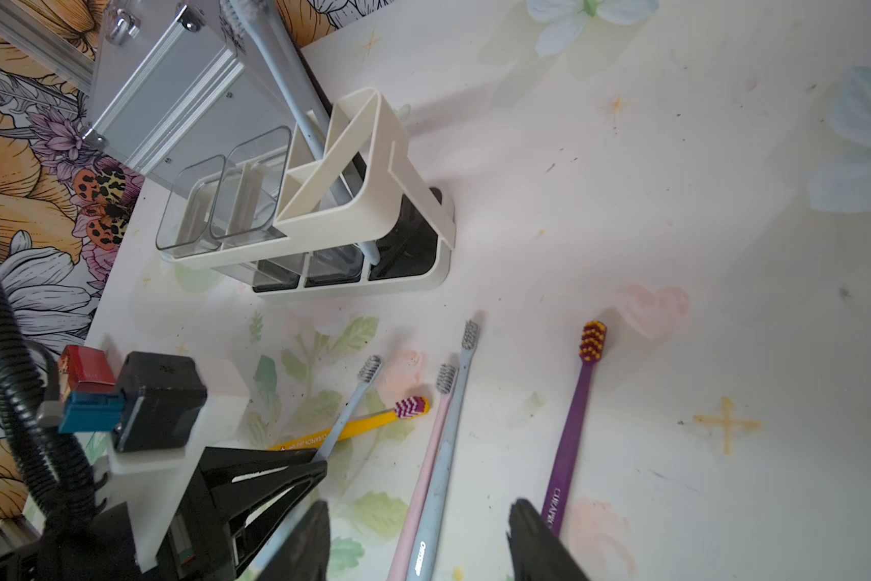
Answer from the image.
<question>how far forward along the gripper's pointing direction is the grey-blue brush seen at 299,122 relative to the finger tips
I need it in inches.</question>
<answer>7.9</answer>
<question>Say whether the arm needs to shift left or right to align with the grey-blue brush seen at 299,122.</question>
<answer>left</answer>
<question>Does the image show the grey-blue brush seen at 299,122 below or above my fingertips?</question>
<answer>above</answer>
